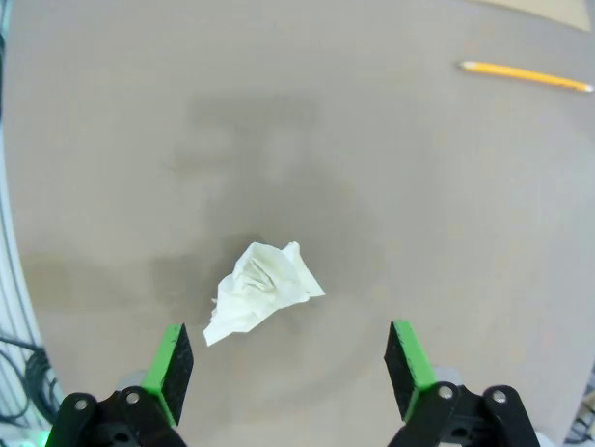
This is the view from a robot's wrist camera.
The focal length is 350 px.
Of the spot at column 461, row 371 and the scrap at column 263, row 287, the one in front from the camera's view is the scrap at column 263, row 287.
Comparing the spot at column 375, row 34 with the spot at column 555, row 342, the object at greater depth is the spot at column 555, row 342.
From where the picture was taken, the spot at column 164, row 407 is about nine centimetres away.
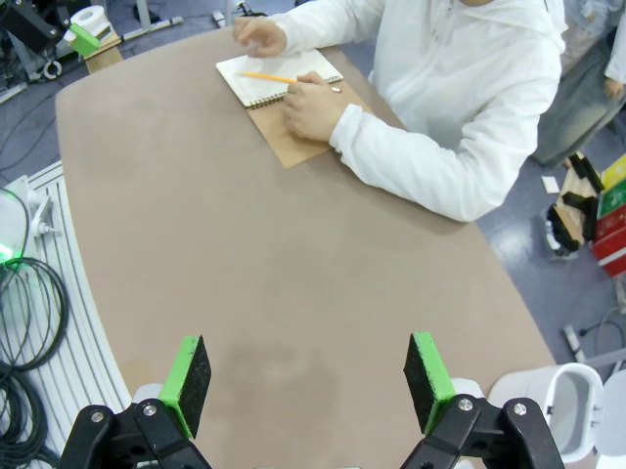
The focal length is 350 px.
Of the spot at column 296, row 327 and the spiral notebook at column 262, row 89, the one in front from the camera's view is the spot at column 296, row 327.
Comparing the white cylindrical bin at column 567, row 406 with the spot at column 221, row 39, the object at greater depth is the spot at column 221, row 39.
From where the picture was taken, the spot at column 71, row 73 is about one hundred sixty-six centimetres away.
